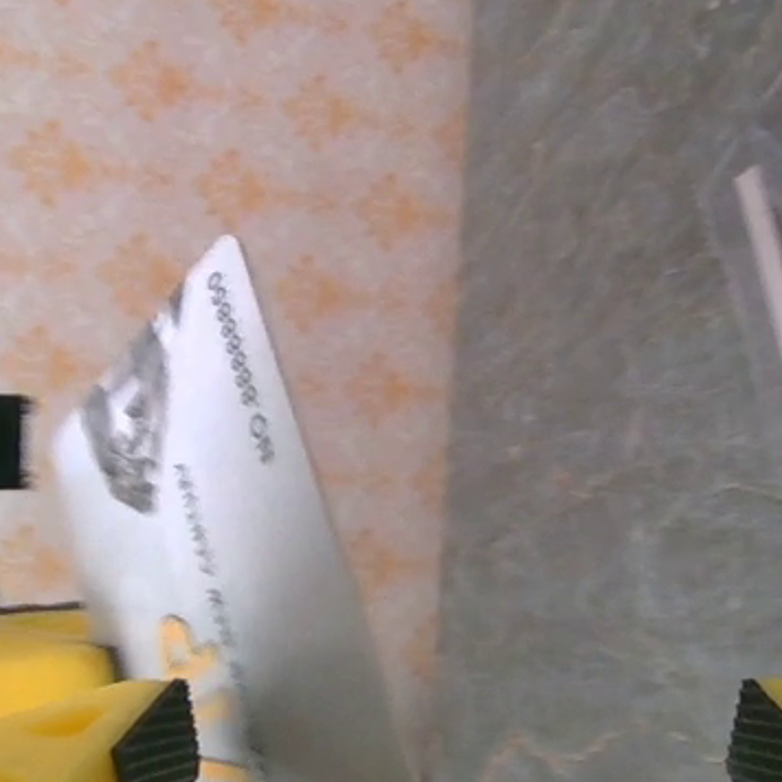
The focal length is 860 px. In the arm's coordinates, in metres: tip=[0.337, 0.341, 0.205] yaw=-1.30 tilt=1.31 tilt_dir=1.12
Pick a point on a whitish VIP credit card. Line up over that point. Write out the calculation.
Whitish VIP credit card: pixel (218, 578)
Going straight down, the gripper lands at: (462, 717)
Gap right in the image ≈ -0.016 m
Gap up in the image ≈ 0.015 m
Image right, in the arm's axes = (cos(yaw), sin(yaw)) = (cos(-1.30), sin(-1.30)) = (0.267, -0.964)
Image up, in the arm's axes = (-sin(yaw), cos(yaw)) = (0.964, 0.267)
Move = gap right * image right + gap up * image up = -0.016 * (0.267, -0.964) + 0.015 * (0.964, 0.267) = (0.010, 0.019) m
New position = tip + move = (0.337, 0.341) + (0.010, 0.019) = (0.347, 0.360) m
Length of the move = sqrt(0.010^2 + 0.019^2) = 0.021 m
Already lined up (within 0.02 m)? 0.021 >= 0.02, so no
